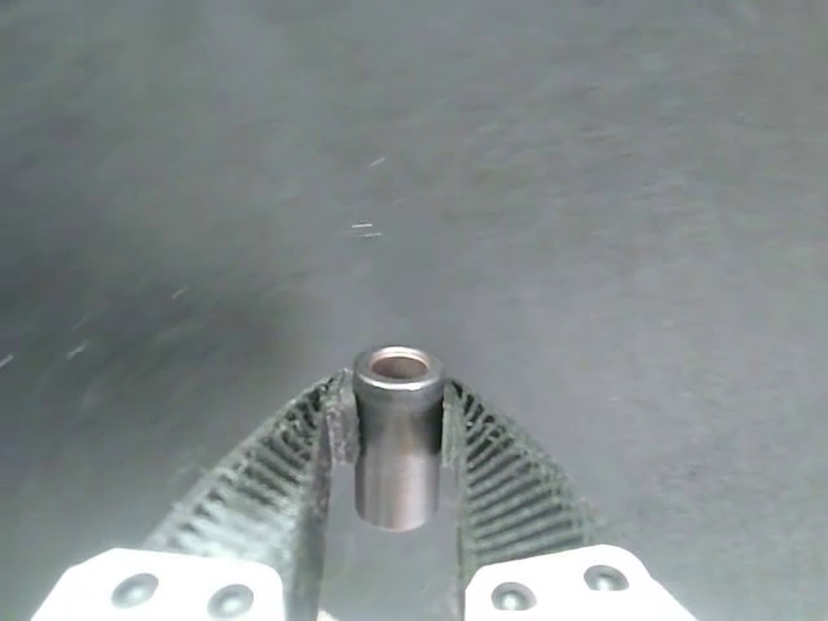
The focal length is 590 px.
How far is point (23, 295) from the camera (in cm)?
20.8
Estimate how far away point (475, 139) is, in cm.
21.4
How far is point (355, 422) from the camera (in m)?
0.125
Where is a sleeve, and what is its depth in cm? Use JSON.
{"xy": [397, 446], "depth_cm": 12.6}
